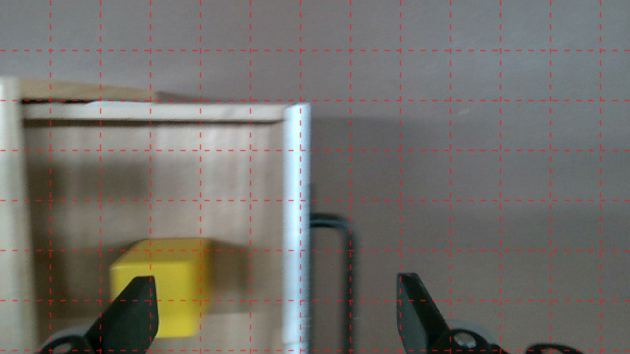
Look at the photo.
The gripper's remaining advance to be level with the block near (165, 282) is 8.3 cm.
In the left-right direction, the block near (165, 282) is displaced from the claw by 7.4 cm to the left.
